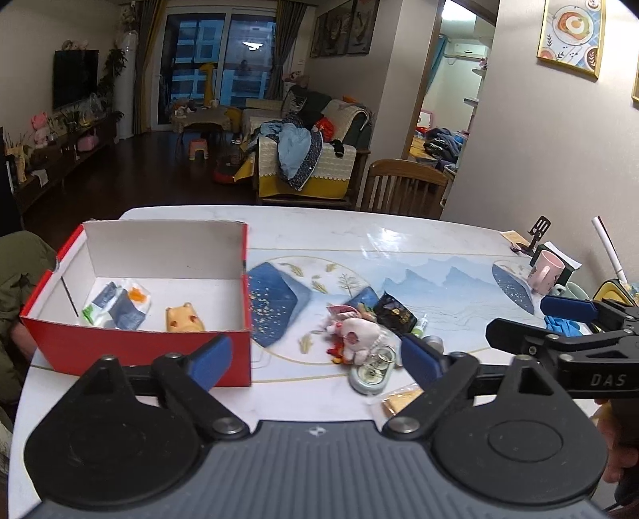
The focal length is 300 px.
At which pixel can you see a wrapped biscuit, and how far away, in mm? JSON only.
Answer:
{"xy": [399, 399], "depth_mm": 331}

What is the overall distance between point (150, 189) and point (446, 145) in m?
3.430

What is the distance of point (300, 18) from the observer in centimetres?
344.4

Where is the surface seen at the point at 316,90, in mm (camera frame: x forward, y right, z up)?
(3450, -1, 2314)

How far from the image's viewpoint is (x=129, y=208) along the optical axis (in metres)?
2.019

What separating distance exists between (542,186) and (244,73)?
461.2 centimetres

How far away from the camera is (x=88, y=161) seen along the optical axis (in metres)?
2.735

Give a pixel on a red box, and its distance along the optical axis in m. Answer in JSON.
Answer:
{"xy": [131, 346], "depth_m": 0.254}

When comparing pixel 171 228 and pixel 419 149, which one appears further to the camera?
pixel 419 149

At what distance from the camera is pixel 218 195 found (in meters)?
2.386

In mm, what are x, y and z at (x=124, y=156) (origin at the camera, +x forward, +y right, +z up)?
(2954, -2370, 1355)

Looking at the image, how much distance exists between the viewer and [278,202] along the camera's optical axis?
2.156 metres

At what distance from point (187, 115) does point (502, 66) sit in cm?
330.1

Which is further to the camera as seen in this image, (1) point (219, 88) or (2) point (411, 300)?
(1) point (219, 88)

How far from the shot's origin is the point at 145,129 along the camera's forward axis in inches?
151.43

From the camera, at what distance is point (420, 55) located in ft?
5.756

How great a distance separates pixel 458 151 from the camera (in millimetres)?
3253

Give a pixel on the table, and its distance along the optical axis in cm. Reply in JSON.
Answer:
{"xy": [319, 236], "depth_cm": 65.5}

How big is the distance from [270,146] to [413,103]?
1167mm

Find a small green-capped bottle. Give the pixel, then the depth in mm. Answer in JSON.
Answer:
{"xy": [418, 325], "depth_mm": 452}

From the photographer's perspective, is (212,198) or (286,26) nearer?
(212,198)

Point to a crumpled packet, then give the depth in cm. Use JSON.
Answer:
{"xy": [116, 305], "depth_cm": 34.0}

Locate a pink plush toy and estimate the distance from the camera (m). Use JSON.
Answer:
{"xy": [358, 335], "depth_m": 0.364}
